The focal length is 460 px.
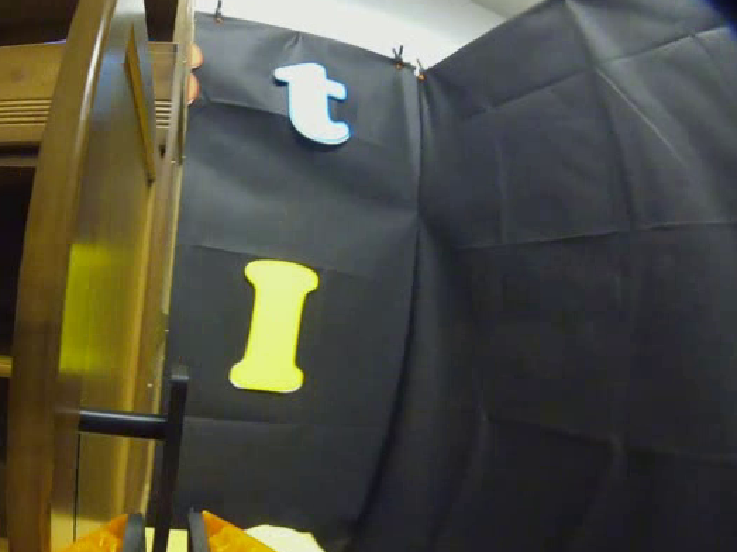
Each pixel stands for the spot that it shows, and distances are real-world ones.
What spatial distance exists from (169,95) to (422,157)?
3.100ft

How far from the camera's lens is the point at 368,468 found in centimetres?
109.7

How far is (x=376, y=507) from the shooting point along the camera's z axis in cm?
106.3

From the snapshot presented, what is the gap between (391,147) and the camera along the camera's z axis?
3.958 feet

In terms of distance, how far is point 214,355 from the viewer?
3.051 ft

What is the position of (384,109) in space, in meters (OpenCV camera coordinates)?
(0.084, -0.525, 1.230)

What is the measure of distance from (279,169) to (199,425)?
27.52 inches

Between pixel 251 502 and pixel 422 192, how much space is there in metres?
0.989

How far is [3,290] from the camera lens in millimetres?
555

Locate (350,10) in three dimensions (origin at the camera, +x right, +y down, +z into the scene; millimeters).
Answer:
(60, -1056, 1394)

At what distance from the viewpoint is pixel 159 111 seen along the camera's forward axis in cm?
36.8

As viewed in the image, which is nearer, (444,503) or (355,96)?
(444,503)

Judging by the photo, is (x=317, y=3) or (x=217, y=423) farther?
(x=317, y=3)

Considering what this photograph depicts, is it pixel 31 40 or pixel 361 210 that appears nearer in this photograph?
pixel 31 40

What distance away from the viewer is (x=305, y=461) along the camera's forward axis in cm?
102.0

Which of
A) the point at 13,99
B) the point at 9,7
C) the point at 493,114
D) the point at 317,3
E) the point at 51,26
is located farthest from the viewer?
the point at 317,3

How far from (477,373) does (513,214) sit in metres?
0.374

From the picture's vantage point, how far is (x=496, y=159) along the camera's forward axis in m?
1.010

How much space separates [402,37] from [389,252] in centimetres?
94.7

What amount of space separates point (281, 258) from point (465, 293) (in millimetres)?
432

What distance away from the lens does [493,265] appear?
0.969 m

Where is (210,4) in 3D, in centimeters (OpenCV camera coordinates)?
(-36.3, -96.0, 112.1)

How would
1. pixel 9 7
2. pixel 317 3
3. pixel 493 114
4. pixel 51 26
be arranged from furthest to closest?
pixel 317 3, pixel 493 114, pixel 51 26, pixel 9 7
